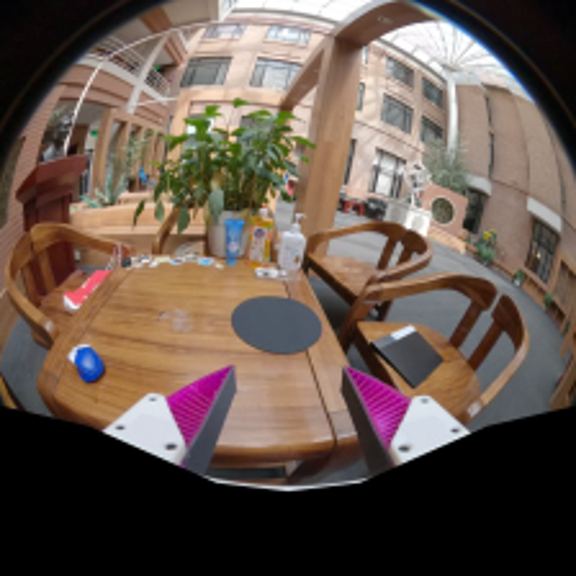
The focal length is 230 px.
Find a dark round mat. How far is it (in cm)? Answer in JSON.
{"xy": [276, 325], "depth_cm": 51.2}
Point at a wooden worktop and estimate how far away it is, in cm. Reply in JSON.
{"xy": [181, 322], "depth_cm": 45.7}
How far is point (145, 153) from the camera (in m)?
4.84
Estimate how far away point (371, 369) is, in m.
0.73
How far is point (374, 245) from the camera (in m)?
3.81
